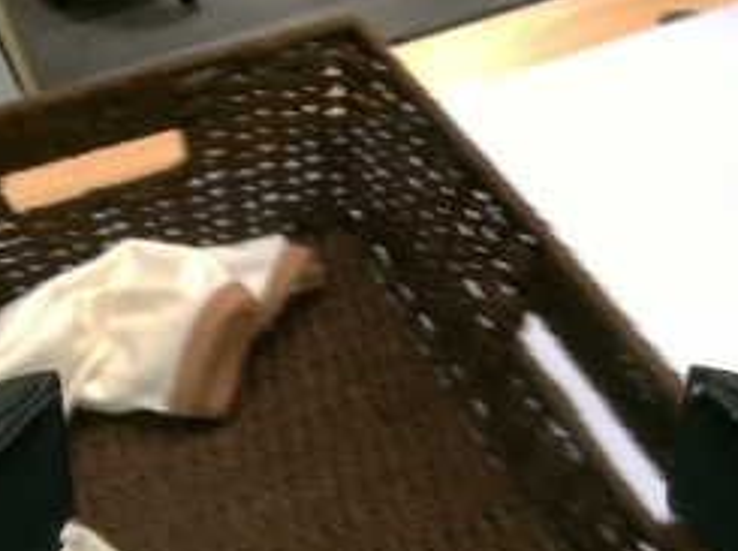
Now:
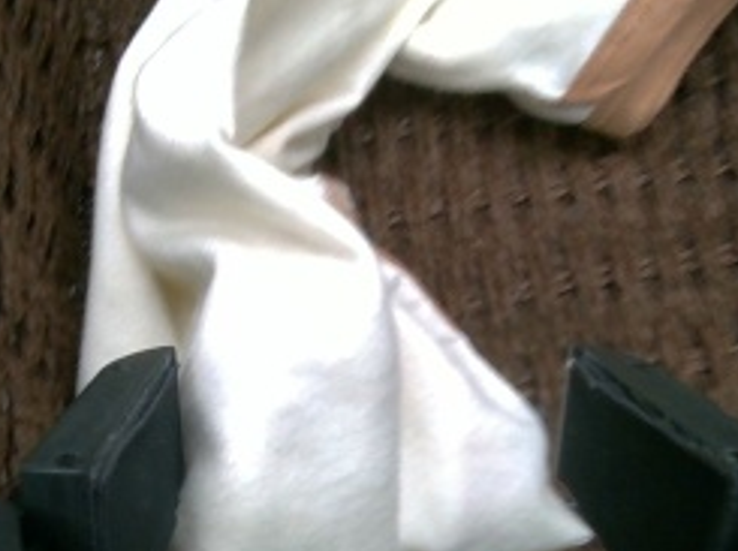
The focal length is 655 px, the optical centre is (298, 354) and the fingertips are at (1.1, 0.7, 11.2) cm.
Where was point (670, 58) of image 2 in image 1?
[219, 378]
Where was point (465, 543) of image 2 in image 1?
out of view
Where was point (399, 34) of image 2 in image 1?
[77, 388]
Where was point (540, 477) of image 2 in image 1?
out of view
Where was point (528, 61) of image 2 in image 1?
[144, 395]
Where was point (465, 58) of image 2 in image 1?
[113, 398]
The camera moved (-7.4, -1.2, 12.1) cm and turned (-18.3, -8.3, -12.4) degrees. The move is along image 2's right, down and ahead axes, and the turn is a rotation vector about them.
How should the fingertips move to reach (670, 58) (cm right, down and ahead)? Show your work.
Match in image 1: (219, 378)
Lens distortion: small
With the camera's turn undone = (219, 378) rotated by (18.3, 8.3, 12.4) degrees = (333, 158)
Shift in x = 333 - 670 = -337 px
Pixels from centre = 333 - 298 = 35 px
Depth = (focal length × move right - pixels from centre × move ahead) / shift = (655 × (-7.4) - 35 × 12.1) / (-337) = (-4847 - 423.5) / (-337) = -5270.5 / (-337) = 15.6 cm
Right of the camera = (x - centre x) × depth / focal length = (670 - 298) × 15.6 / 655 = 8.9 cm
Down from the camera = (y - centre y) × depth / focal length = (58 - 354) × 15.6 / 655 = -7.0 cm
Offset = (right, down, depth) - fingertips = (8.9, -7.0, 15.6) - (1.1, 0.7, 11.2) = (7.8, -7.7, 4.4) cm
Is that point where the fingertips would close? no
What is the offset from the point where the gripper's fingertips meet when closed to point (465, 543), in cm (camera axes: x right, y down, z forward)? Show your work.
Match in image 1: out of view, so can't triangulate
Depth by eye ≈ 11.8 cm
Right of the camera = (x - centre x) × depth / focal length = (465 - 298) × 11.8 / 655 = 3.0 cm
Down from the camera = (y - centre y) × depth / focal length = (543 - 354) × 11.8 / 655 = 3.4 cm
Offset = (right, down, depth) - fingertips = (3.0, 3.4, 11.8) - (1.1, 0.7, 11.2) = (1.9, 2.7, 0.6) cm
Is that point where the fingertips would close? no
